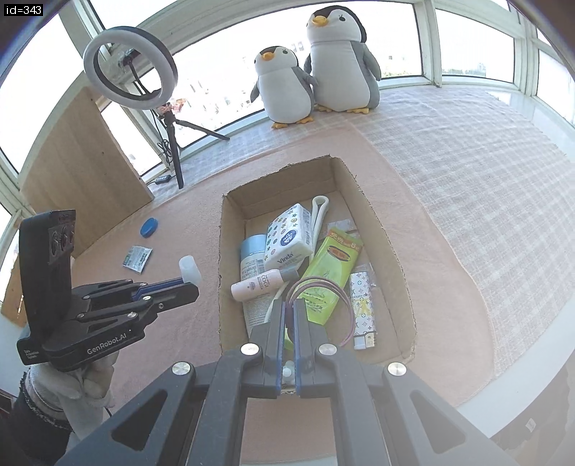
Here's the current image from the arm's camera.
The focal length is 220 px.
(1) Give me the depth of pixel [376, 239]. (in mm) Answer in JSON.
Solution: {"estimate_mm": 218}
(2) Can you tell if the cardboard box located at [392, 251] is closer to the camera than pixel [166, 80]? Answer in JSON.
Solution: {"estimate": true}
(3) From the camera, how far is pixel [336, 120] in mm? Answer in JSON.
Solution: {"estimate_mm": 450}
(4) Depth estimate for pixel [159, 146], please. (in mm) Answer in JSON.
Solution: {"estimate_mm": 481}
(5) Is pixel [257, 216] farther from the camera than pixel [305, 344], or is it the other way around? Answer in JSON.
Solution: {"estimate": "pixel [257, 216]"}
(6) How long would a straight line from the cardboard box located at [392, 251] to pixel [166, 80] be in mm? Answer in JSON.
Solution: {"estimate_mm": 457}
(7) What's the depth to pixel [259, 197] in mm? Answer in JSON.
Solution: {"estimate_mm": 317}
